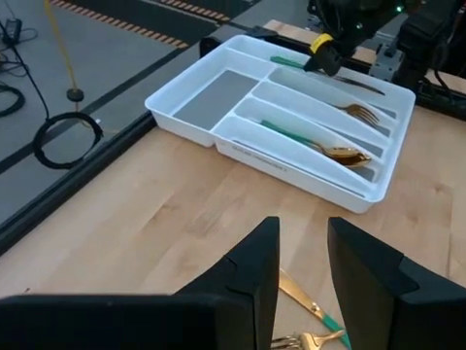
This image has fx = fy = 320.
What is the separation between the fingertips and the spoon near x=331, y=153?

About 0.396 metres straight-line.

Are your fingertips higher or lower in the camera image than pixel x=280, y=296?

The fingertips are higher in the camera image.

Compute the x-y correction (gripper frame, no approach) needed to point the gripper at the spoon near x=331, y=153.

It's 0.072 metres to the right and 0.076 metres down in the gripper's frame.

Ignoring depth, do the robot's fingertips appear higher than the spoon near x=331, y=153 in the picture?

No.

